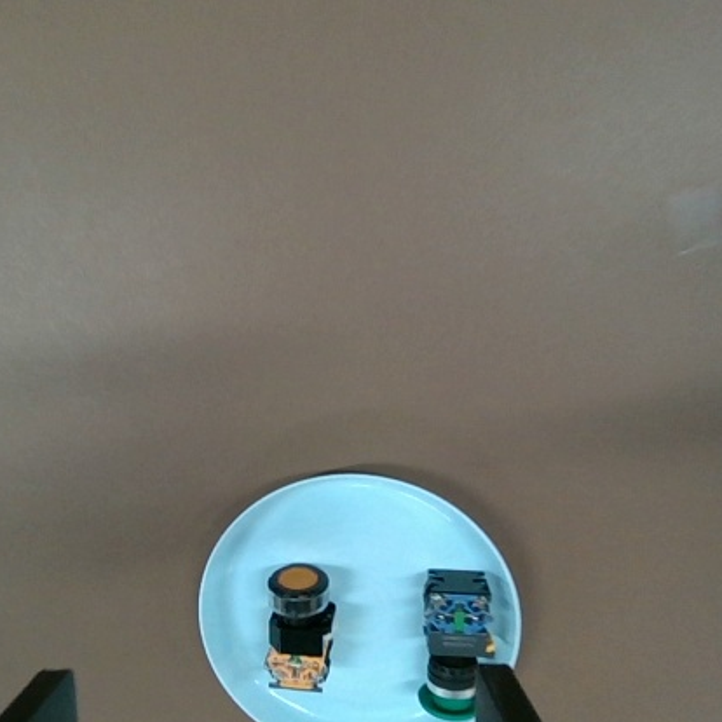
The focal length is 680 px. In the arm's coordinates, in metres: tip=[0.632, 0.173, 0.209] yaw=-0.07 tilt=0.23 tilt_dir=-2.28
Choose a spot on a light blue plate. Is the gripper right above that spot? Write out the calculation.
Light blue plate: pixel (370, 529)
Going straight down, the gripper lands at: (359, 430)
Gap right in the image ~ 0.006 m
Gap up in the image ~ -0.057 m
Image right, in the arm's axes = (cos(yaw), sin(yaw)) = (cos(-0.07), sin(-0.07)) = (0.998, -0.070)
Image up, in the arm's axes = (-sin(yaw), cos(yaw)) = (0.070, 0.998)
Move = gap right * image right + gap up * image up = 0.006 * (0.998, -0.070) + (-0.057) * (0.070, 0.998) = (0.002, -0.057) m
New position = tip + move = (0.632, 0.173) + (0.002, -0.057) = (0.634, 0.116) m
Length of the move = sqrt(0.002**2 + (-0.057)**2) = 0.057 m
Lined up (within 0.02 m)? 0.057 >= 0.02, so no
